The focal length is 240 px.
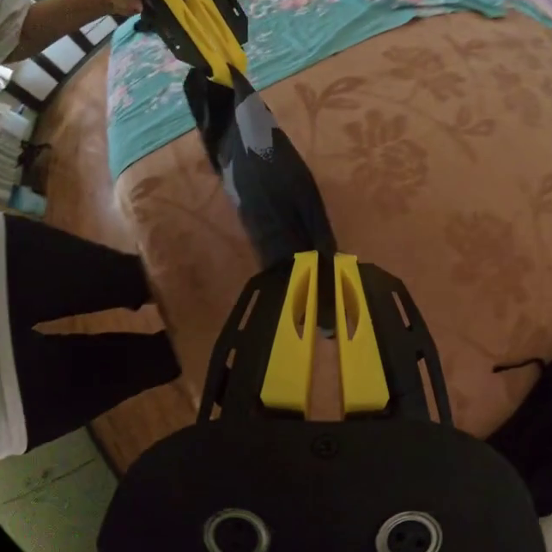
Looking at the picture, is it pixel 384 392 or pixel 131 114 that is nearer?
pixel 384 392

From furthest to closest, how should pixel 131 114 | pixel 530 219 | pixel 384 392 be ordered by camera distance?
pixel 131 114
pixel 530 219
pixel 384 392

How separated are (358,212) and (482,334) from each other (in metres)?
0.247

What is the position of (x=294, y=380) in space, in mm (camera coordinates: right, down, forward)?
(4, 30, 66)

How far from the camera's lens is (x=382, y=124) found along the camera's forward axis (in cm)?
29.7

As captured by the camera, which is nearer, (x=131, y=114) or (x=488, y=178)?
(x=488, y=178)

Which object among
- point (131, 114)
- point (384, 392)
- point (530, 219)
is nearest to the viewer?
point (384, 392)

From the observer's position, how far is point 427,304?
270 millimetres

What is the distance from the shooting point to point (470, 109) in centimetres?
25.8

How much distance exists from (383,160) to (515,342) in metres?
0.339

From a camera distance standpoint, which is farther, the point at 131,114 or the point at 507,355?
the point at 131,114

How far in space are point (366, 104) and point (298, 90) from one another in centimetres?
11.9

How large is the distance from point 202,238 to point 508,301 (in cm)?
46.1

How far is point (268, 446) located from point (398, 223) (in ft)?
1.008

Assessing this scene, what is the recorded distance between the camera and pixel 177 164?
0.369 metres

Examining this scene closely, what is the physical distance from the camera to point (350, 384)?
63 millimetres

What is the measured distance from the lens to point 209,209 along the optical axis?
0.350 meters

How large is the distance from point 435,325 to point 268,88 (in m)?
0.462

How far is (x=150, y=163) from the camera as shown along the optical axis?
0.380 metres

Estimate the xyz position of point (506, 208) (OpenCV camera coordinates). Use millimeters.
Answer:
(342, -98, 241)

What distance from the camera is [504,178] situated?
9.51 inches

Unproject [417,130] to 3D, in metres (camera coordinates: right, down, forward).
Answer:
(0.210, -0.225, 0.283)

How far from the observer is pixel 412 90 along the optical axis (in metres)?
0.286
